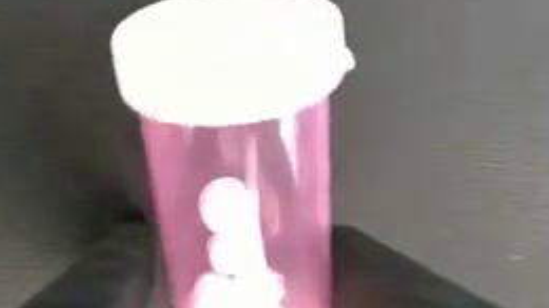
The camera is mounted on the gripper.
[request] How far back from the lens is the pink bottle at <235, 226>? In millimetres, please. No need to be exact.
[reply] 84 millimetres
[request] distance camera the surface at <7, 224>
In millimetres, please. No need to be exact.
[reply] 90 millimetres
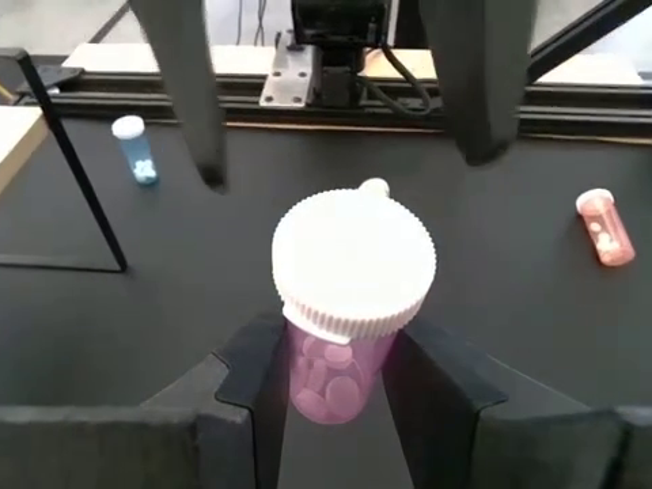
[request] How far back from the lens is the surface at <198, 112>? In millimetres, please. No need to be exact.
[reply] 77 millimetres
[request] distance camera the pink bottle at <342, 319>
In millimetres, please. No need to be exact.
[reply] 66 millimetres
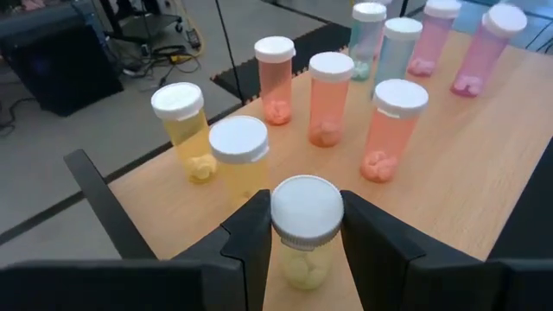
[request] How far back from the lens is the surface at <538, 158>? In millimetres, please. No need to be exact.
[reply] 188 millimetres
[request] distance camera the yellow medicine bottle at <304, 232>
In millimetres, please. No need to be exact.
[reply] 89 millimetres
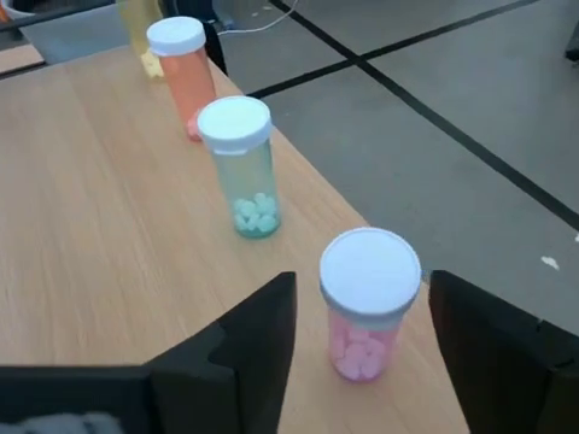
[request] How far back from the lens is the surface at <440, 339>? In millimetres, please. No need to be exact.
[reply] 94 millimetres
[request] distance camera the shelf at <70, 217>
In millimetres, please. No need to be exact.
[reply] 206 millimetres
